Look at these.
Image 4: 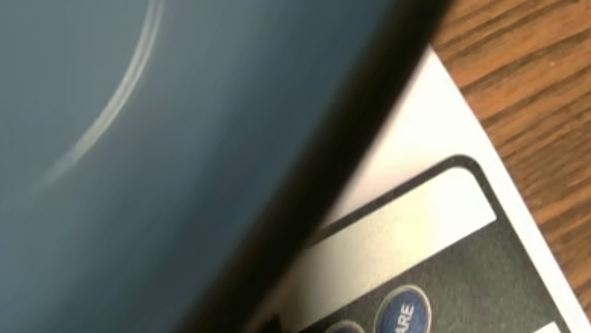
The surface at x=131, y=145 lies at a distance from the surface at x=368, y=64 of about 58 mm.
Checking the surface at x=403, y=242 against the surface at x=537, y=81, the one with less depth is the surface at x=403, y=242.
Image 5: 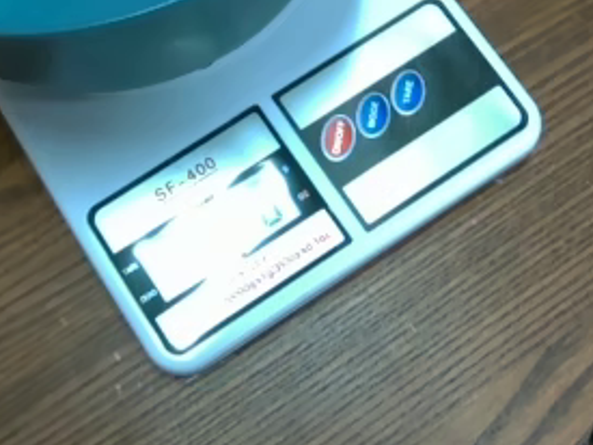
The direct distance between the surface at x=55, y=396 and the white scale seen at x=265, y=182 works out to 99 mm.
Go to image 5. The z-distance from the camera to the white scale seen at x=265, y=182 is 230 mm.
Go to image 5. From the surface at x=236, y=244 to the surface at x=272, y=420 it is 57 mm.
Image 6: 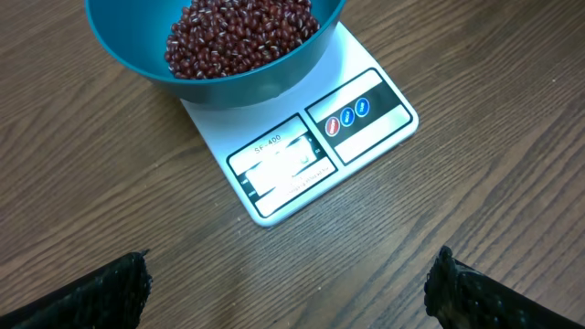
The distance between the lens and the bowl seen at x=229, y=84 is 159 mm.
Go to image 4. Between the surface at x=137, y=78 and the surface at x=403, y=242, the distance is 71 mm.
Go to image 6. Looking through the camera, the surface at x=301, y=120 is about 234 mm away.
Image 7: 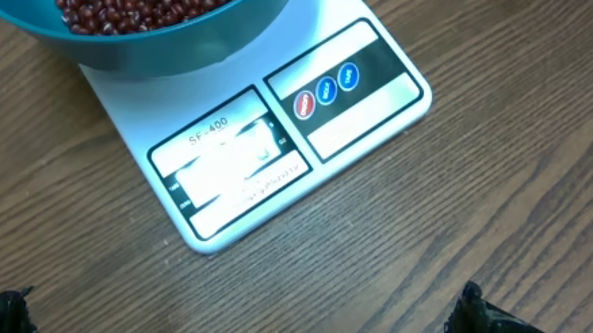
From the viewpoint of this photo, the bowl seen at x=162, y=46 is 160 mm away.
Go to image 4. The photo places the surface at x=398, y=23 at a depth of 124 mm.
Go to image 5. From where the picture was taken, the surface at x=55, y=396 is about 225 mm away.
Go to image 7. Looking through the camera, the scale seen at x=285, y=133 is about 230 mm away.
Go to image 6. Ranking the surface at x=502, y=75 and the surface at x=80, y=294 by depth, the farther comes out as the surface at x=502, y=75.
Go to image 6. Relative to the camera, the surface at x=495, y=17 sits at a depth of 275 mm.
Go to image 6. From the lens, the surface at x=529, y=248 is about 213 mm away.
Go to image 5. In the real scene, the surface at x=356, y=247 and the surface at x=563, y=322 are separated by 73 mm, point to point.
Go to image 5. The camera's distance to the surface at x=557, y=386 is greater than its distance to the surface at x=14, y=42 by 73 mm.
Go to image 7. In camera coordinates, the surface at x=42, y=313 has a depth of 214 mm.
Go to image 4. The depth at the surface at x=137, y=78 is 115 mm.
